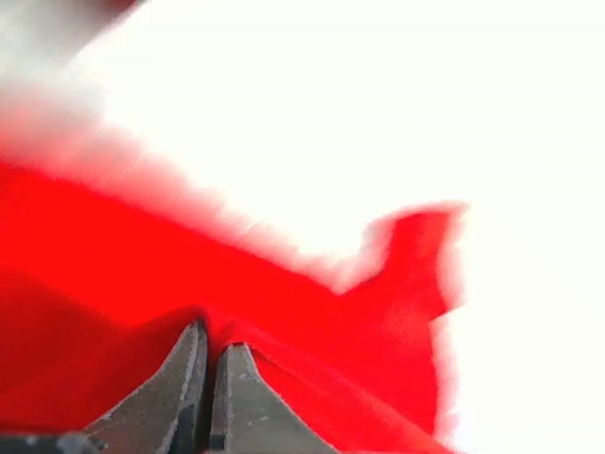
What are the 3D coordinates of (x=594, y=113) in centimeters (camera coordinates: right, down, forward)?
(22.9, -8.8, 48.5)

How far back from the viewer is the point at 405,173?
545 millimetres

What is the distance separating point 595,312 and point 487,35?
0.434 m

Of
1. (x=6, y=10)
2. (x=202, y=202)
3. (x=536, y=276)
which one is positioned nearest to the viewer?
(x=6, y=10)

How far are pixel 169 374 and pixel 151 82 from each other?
249 mm

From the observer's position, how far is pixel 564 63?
45.7 cm

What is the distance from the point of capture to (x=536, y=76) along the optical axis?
1.560ft

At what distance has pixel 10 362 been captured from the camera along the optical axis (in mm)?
242

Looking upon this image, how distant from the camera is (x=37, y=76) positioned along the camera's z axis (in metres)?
0.268

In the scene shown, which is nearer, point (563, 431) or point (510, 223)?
point (510, 223)

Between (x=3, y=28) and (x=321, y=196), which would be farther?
(x=321, y=196)

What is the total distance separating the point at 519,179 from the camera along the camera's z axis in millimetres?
586

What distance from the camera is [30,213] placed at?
27.0 cm

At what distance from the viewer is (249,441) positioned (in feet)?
0.247

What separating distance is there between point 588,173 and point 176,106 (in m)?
0.388

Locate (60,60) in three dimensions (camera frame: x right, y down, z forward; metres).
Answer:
(-0.119, -0.082, 0.277)

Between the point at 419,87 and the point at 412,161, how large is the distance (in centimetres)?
6.7
